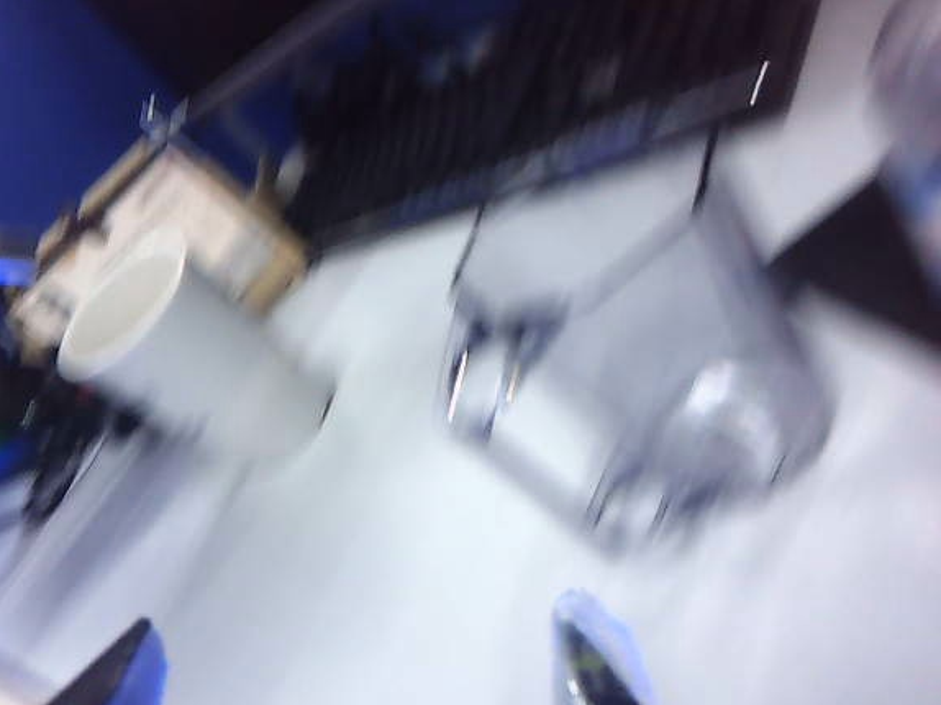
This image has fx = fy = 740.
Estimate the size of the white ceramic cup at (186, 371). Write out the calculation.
True span ≈ 13.5 cm
Opposite edges: (98, 284), (273, 457)
Span in pixels = √((273 - 98)² + (457 - 284)²) = 246 px
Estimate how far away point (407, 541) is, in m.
0.312
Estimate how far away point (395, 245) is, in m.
0.535
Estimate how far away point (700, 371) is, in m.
0.202
